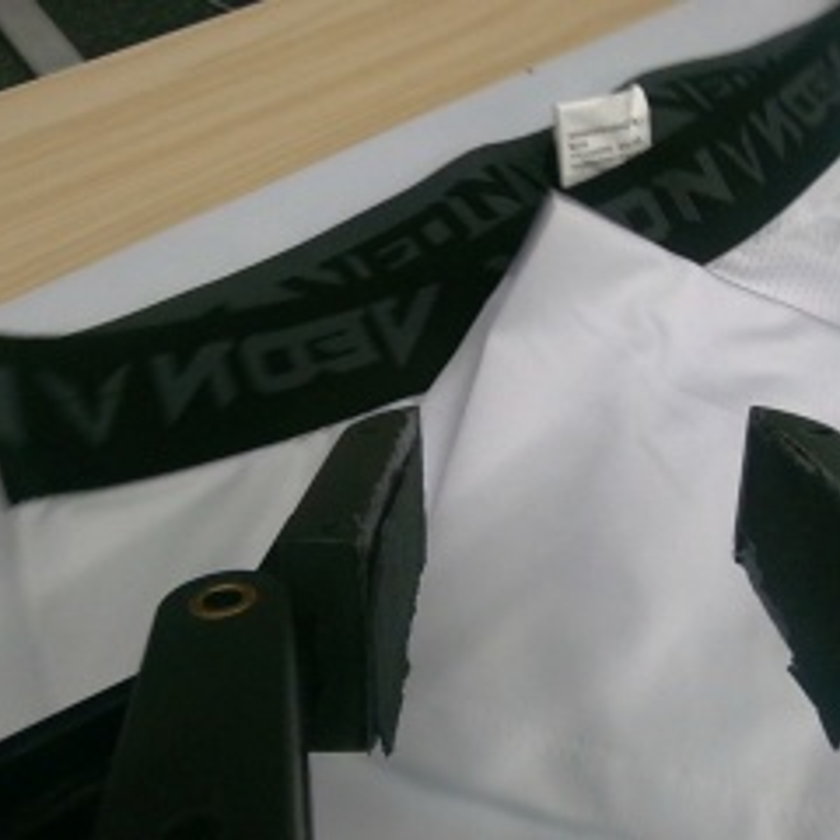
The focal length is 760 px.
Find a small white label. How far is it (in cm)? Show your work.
Position in the image: (603, 127)
Edge pixels: (592, 99), (610, 167)
Apparent span = √((610 - 592)² + (167 - 99)²) = 70 px
Actual span ≈ 1.8 cm
Distance = focal length × actual span / apparent span = 760 × 1.8 / 70 = 19.5 cm
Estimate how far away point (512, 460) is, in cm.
17.9
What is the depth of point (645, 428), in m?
0.187
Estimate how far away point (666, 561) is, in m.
0.173
